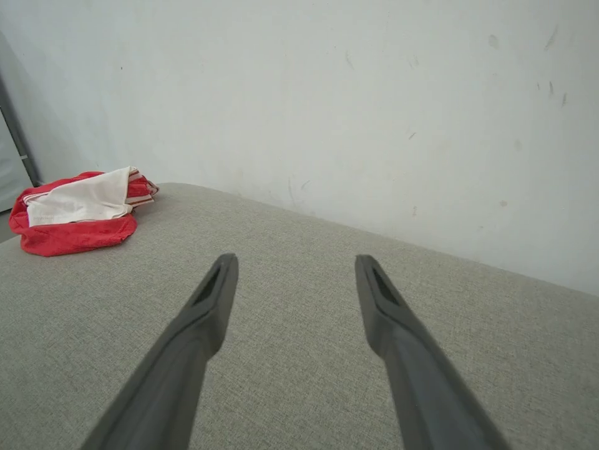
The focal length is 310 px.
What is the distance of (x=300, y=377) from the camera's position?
0.238 m

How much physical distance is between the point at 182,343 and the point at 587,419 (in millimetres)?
294

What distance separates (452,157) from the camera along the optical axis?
1.553 ft

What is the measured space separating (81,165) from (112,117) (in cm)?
40.8

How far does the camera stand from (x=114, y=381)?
241 mm

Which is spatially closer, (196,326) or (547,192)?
(196,326)

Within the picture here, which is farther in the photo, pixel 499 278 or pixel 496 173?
pixel 496 173

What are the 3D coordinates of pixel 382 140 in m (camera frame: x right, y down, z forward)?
(0.139, -0.141, 0.520)

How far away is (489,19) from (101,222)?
0.570 meters

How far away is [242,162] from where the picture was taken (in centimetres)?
71.9

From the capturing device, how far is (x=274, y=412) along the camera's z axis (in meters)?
0.217

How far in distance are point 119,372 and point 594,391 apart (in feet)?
1.239

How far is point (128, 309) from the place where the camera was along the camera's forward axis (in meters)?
0.304

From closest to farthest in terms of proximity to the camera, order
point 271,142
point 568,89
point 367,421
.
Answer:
1. point 367,421
2. point 568,89
3. point 271,142

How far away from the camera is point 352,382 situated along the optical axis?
235 mm

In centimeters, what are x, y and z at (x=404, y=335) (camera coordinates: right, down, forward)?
(2.6, 2.7, 7.6)

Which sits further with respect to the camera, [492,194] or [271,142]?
[271,142]

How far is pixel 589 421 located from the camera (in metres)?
0.210

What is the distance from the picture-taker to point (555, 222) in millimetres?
437

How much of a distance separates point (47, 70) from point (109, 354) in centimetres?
120.9

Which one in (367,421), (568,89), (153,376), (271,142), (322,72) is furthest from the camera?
(271,142)

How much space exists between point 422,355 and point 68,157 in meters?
1.543

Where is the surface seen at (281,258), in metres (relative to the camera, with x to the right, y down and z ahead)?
(-0.023, 0.041, 0.377)
